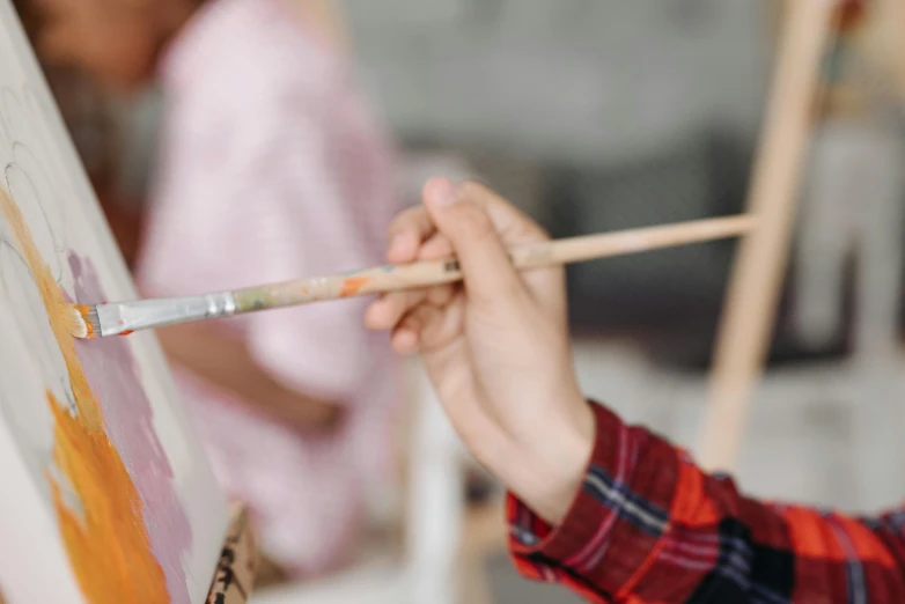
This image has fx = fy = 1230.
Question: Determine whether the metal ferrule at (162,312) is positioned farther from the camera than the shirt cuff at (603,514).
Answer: No.

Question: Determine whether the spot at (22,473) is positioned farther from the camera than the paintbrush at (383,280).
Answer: No.

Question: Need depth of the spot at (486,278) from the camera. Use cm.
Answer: Roughly 46.0cm.

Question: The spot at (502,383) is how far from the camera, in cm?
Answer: Roughly 48.3cm.

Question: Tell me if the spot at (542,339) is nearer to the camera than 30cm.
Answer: No.

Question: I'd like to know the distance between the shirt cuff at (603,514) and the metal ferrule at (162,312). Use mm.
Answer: Roughly 187mm.

